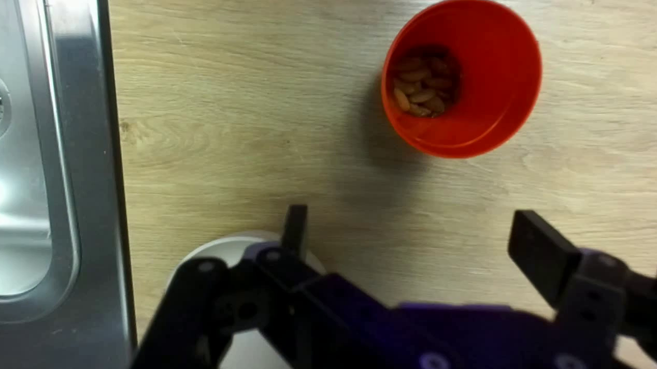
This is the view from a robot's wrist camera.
Which one's further back, point (534, 16) or the cup seen at (506, 76)?
point (534, 16)
Estimate the distance that separates the cup seen at (506, 76) and point (534, 16). (in centimeters)
10.7
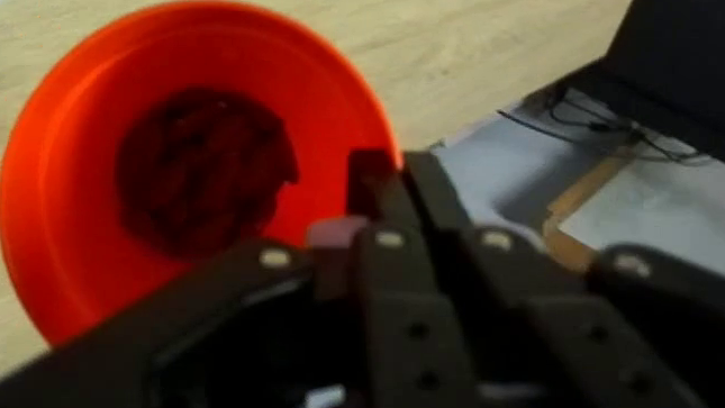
Which one's further back, point (625, 63) or the cup seen at (81, 172)?
point (625, 63)
Estimate the distance that separates the cup seen at (81, 172) and point (586, 186). (in centimeters)
128.9
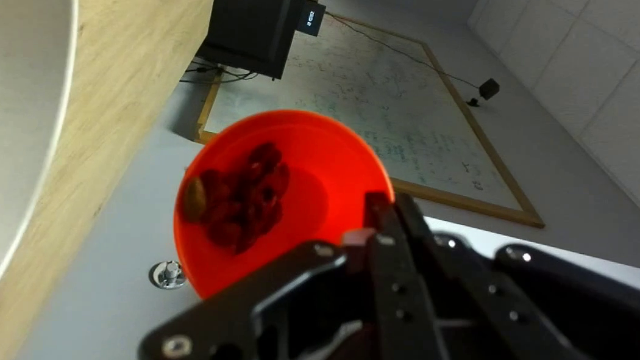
Which one's further back, point (625, 77) or point (108, 76)?
point (625, 77)
Estimate the distance that separates point (530, 226) and point (369, 12). (in centimeters)
174.4
